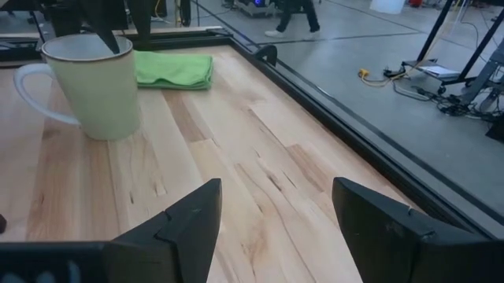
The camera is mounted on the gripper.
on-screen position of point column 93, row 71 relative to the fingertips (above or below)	above
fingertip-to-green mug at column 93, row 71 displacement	19.0cm left, 3.0cm up, 19.8cm forward
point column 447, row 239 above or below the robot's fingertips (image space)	below
